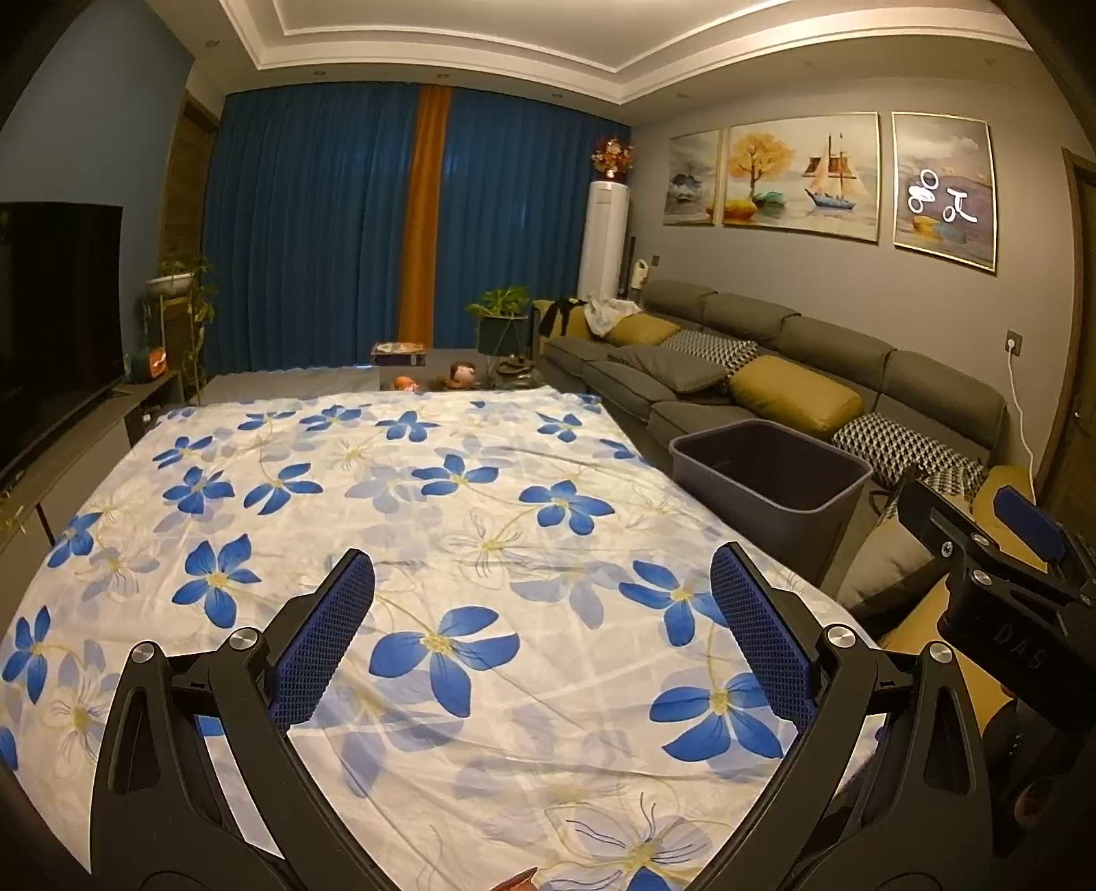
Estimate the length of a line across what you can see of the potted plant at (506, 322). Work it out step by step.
Real size ≈ 19.9 cm
Opposite edges: (477, 329), (528, 317)
Apparent size = √((528 − 477)² + (329 − 317)²) = 52 px
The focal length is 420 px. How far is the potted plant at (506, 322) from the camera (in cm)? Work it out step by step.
Distance from the camera = focal length × real size ÷ apparent size = 420 × 19.9 ÷ 52 = 160.7 cm
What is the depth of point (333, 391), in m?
2.54
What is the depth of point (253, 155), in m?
2.10
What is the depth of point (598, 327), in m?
2.82
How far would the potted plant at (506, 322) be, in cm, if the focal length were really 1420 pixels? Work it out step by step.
Distance from the camera = focal length × real size ÷ apparent size = 1420 × 19.9 ÷ 52 = 543.4 cm
